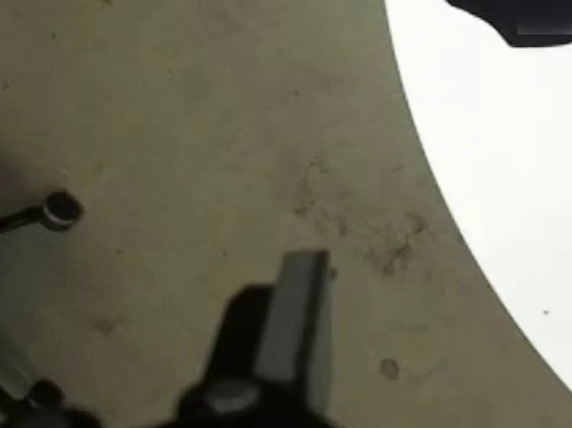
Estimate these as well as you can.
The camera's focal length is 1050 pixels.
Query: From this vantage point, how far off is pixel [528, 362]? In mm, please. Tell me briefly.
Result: The estimated depth of pixel [528, 362] from the camera is 1663 mm.
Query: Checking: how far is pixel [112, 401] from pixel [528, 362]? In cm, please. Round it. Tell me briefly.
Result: In the real scene, pixel [112, 401] and pixel [528, 362] are separated by 90 cm, point to point.
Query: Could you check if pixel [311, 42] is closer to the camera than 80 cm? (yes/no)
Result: No
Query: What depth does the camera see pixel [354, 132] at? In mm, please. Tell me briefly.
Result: The depth of pixel [354, 132] is 1635 mm.
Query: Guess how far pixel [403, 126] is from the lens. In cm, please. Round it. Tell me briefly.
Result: The camera sees pixel [403, 126] at a depth of 159 cm.
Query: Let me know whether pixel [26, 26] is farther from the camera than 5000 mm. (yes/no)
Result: No
